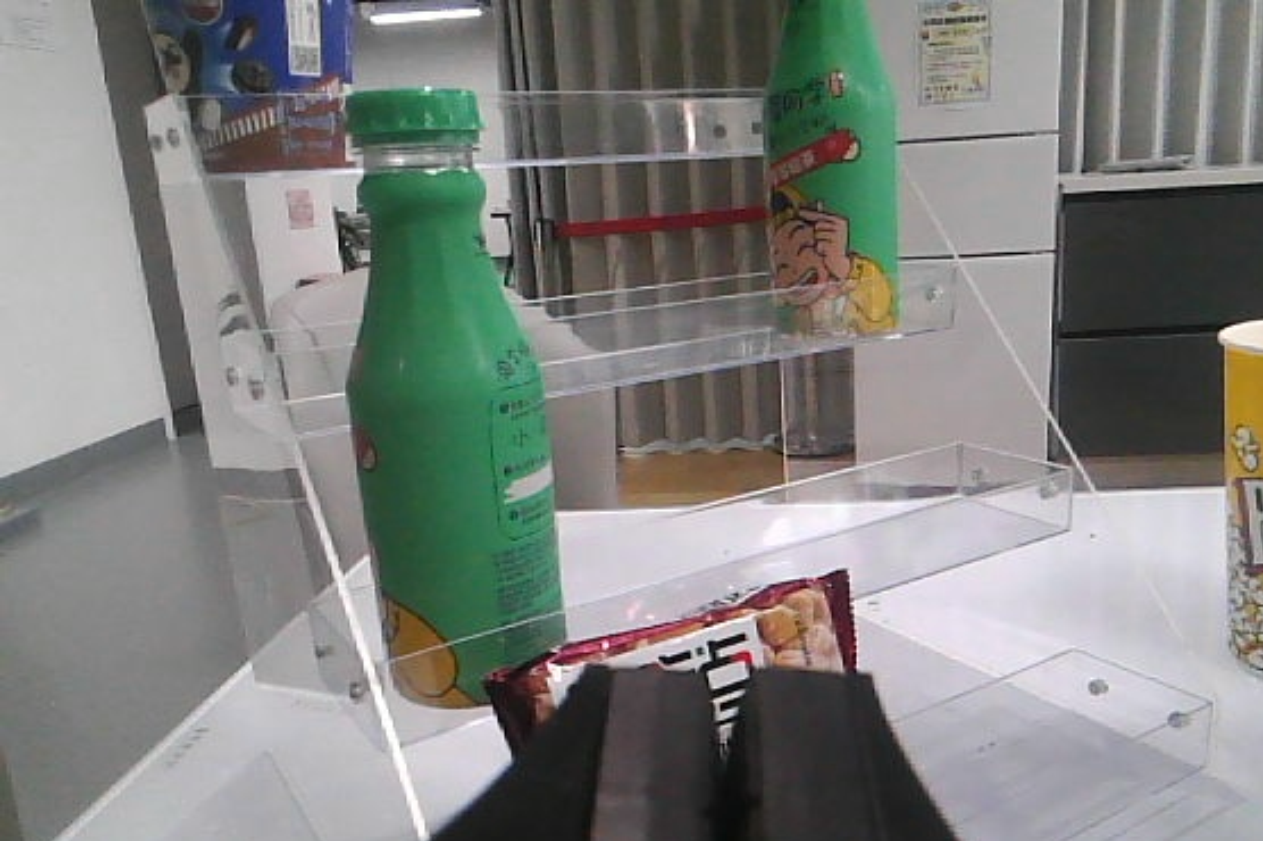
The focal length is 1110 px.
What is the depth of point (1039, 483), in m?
0.537
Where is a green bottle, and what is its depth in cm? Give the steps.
Position in the image: (446, 392)
Edge pixels: (351, 407), (542, 382)
Span in the image = sqrt((542 - 351)**2 + (407 - 382)**2) = 193 px
True span ~ 6.3 cm
Depth = focal length * true span / span in the image = 1110 * 6.3 / 193 = 36.2 cm
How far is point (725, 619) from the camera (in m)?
0.389
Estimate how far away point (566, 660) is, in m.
0.359
